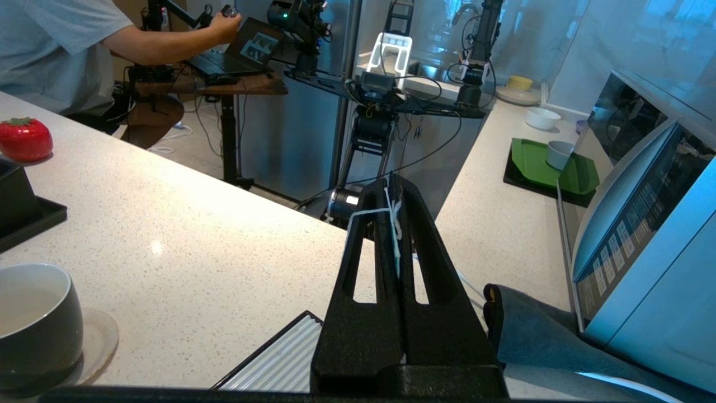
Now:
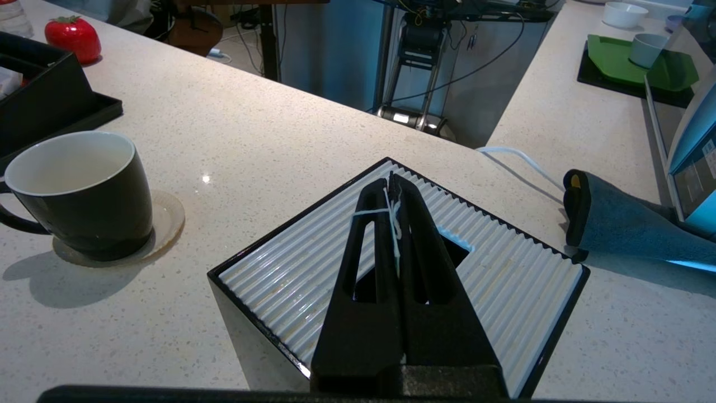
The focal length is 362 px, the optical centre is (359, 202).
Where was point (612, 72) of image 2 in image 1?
[531, 175]
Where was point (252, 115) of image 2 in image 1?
[200, 219]
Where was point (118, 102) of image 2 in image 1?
[63, 208]
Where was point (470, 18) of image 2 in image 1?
[415, 112]
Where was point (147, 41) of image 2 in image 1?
[103, 136]
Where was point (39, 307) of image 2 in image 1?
out of view
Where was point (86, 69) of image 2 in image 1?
[33, 171]
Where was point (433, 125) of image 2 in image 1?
hidden
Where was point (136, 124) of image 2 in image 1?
[79, 230]
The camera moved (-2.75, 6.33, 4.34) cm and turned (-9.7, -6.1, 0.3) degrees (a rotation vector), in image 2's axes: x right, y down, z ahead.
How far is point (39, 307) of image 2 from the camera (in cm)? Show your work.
Match in image 1: out of view, so can't triangulate
Depth ≈ 30.0 cm
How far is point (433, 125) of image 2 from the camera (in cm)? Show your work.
Match in image 1: hidden, so can't triangulate
Depth ≈ 160.5 cm
